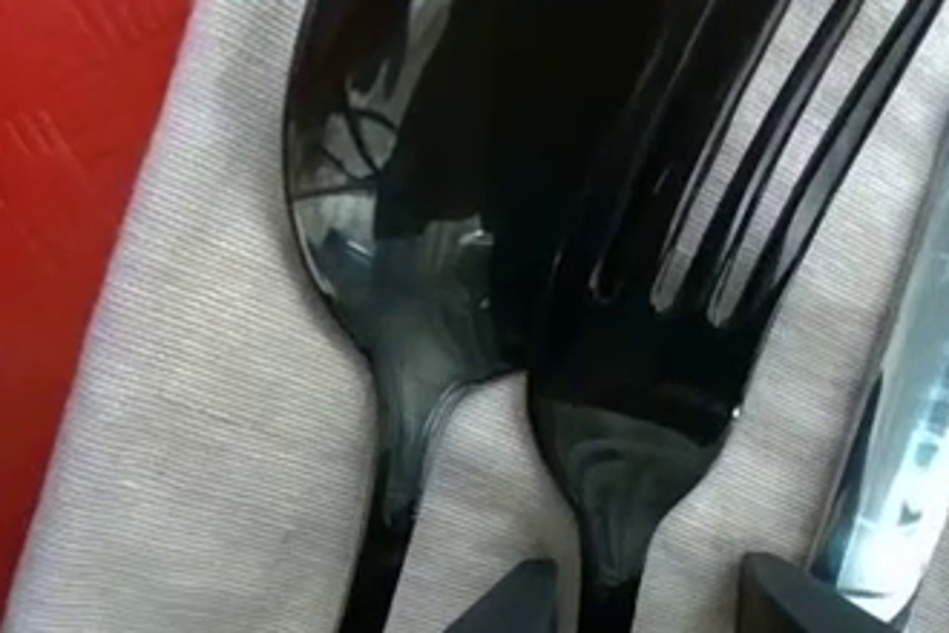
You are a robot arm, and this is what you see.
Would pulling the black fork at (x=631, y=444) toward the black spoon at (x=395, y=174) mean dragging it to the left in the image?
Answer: yes
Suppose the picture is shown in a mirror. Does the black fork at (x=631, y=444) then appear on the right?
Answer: no
